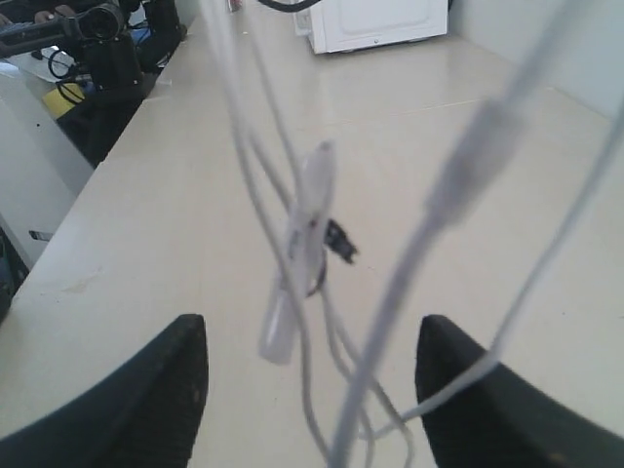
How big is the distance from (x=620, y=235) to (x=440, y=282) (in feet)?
0.57

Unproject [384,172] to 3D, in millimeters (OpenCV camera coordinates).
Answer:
(93, -53, 601)

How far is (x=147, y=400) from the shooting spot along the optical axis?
80 millimetres

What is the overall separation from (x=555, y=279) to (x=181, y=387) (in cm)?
38.4

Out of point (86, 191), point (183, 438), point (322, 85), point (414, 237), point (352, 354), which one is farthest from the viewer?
point (322, 85)

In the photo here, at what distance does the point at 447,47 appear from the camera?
1021 mm

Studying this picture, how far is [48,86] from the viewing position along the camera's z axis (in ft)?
3.76

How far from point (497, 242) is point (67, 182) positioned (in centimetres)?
114.5

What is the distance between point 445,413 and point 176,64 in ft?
4.19

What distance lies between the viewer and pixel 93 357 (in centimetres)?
40.2

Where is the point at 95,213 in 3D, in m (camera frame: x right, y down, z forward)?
(-0.276, -0.002, 0.618)

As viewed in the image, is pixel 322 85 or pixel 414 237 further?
pixel 322 85

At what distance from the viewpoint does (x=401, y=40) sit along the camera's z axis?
1089 mm

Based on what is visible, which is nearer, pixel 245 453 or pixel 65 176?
pixel 245 453

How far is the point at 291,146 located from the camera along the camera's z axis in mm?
698

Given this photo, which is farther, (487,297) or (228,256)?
(228,256)

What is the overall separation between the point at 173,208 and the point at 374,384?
36.4 cm

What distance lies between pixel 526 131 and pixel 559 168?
10.1cm

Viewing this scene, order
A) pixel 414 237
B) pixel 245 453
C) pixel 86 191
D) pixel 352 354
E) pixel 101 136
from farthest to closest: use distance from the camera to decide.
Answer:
pixel 101 136 → pixel 86 191 → pixel 414 237 → pixel 352 354 → pixel 245 453

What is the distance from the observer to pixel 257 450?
0.31 metres

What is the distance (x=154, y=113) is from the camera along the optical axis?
0.93m

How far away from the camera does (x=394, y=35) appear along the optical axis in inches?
42.61

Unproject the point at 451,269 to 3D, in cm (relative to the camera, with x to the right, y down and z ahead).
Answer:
(12.6, 4.9, 43.2)
